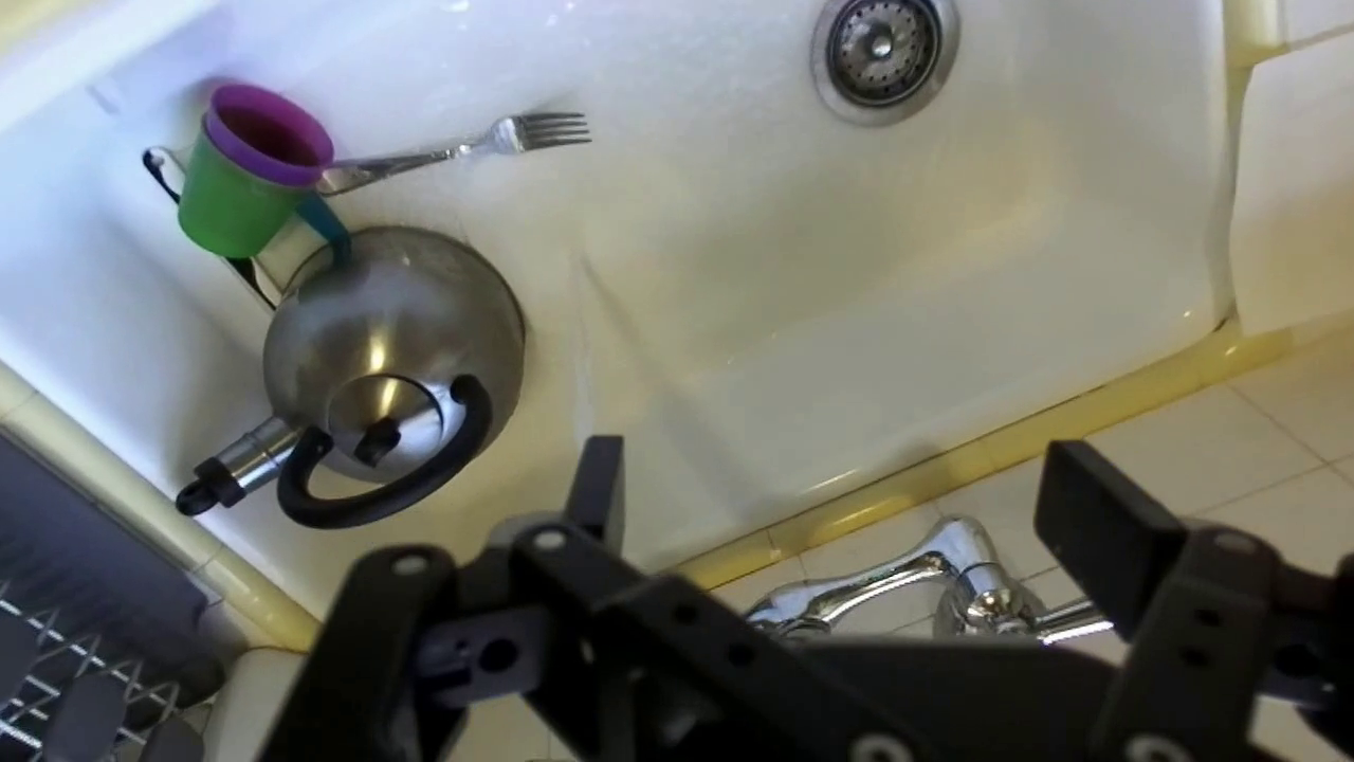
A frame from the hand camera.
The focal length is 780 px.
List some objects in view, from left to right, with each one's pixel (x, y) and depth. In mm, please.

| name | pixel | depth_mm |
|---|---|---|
| green plastic cup | [226, 210] | 523 |
| purple plastic cup | [271, 138] | 529 |
| stainless steel kettle | [395, 355] | 537 |
| metal fork | [520, 133] | 574 |
| white sink | [781, 306] | 678 |
| metal sink drain | [875, 62] | 578 |
| chrome faucet | [979, 597] | 406 |

